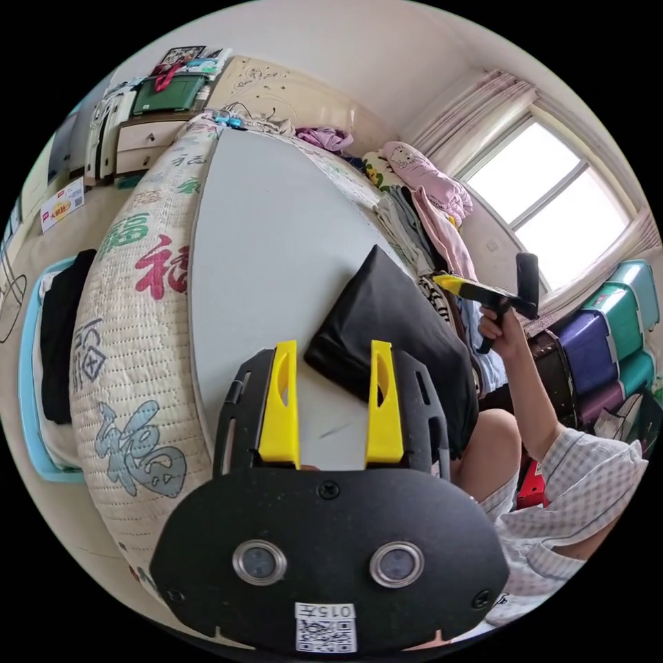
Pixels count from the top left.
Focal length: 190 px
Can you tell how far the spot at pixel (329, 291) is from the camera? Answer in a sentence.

The depth is 28.0 centimetres.

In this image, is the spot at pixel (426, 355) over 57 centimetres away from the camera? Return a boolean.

false

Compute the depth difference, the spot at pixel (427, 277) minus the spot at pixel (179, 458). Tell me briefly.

Looks like 45.8 centimetres.

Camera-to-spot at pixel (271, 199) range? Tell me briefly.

Close to 33.7 centimetres.

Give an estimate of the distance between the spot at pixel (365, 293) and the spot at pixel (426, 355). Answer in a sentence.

It's about 13.1 centimetres.

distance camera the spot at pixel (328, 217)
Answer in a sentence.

It's roughly 42.0 centimetres from the lens.

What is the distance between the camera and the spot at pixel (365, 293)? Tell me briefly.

Looks like 25.5 centimetres.

